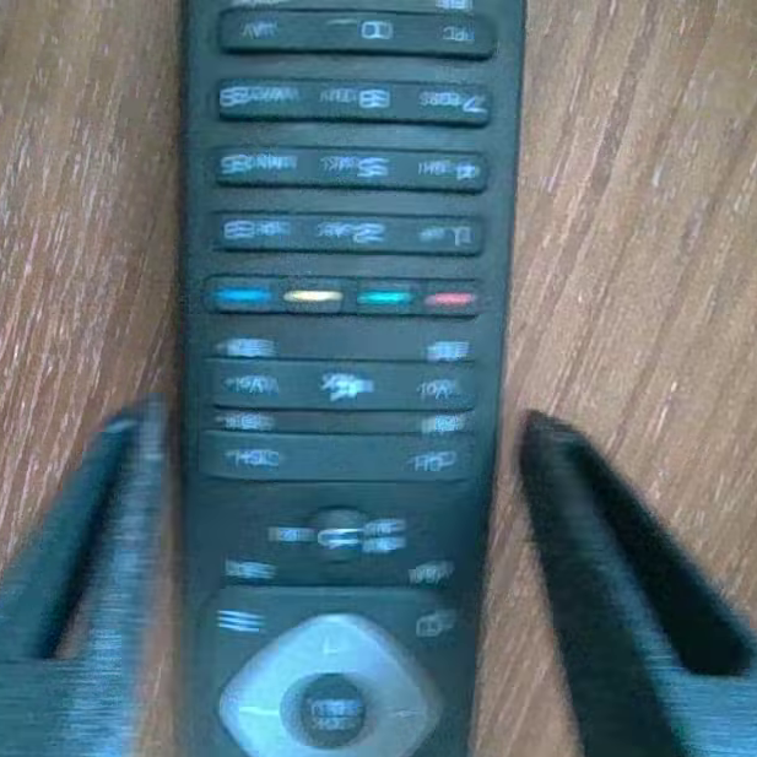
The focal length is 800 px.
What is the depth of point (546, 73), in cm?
13.7
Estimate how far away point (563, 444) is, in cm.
11.4
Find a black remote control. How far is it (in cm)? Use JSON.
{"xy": [352, 93], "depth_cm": 10.4}
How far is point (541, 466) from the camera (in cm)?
11.2
